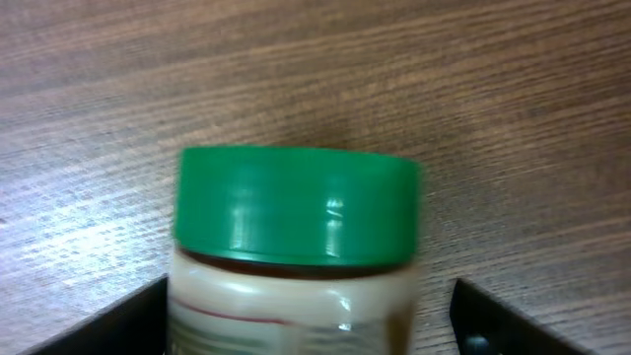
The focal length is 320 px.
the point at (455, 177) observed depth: 127 millimetres
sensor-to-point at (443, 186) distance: 127 millimetres
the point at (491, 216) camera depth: 126 millimetres
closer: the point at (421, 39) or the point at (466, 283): the point at (466, 283)
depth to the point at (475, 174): 126 millimetres
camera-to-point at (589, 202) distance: 125 millimetres
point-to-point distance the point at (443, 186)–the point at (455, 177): 6 millimetres
